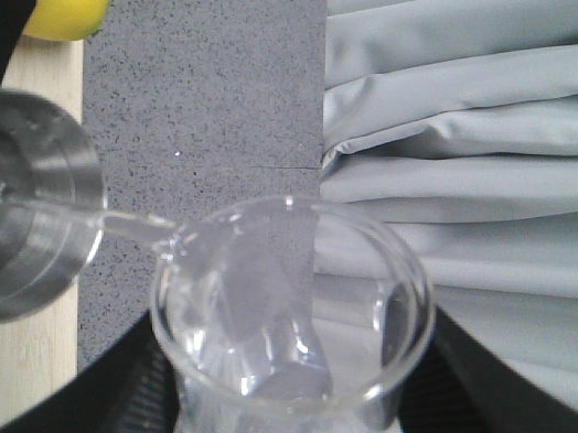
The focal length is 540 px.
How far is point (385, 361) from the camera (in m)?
0.101
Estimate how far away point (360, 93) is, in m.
0.577
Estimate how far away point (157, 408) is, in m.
0.089
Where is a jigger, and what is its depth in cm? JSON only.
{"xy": [9, 145], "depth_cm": 12.0}
